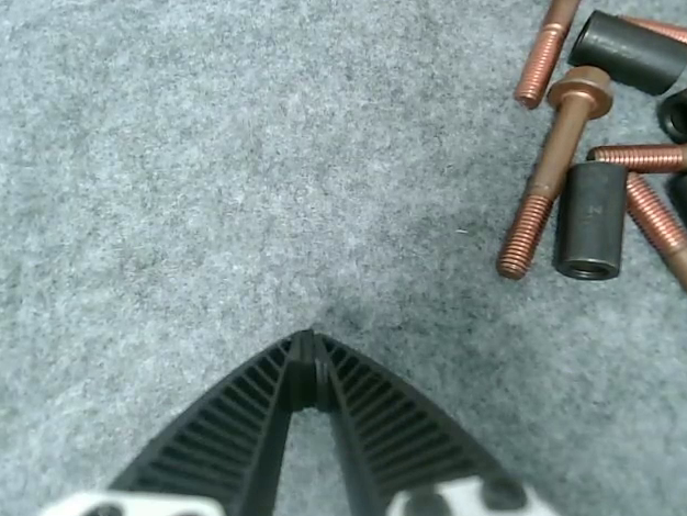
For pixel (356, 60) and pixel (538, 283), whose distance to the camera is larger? Of the two, pixel (356, 60) and pixel (538, 283), the farther is pixel (356, 60).
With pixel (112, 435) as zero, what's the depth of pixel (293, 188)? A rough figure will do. Compared with pixel (112, 435), pixel (293, 188) is farther from the lens by 1 inch.
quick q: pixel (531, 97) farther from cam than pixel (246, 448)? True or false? True
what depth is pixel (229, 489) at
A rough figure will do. Pixel (229, 489) appears at a camera distance of 3 inches.
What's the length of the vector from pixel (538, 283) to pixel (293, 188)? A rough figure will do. Taking depth into account, pixel (538, 283) and pixel (293, 188) are 3 inches apart.
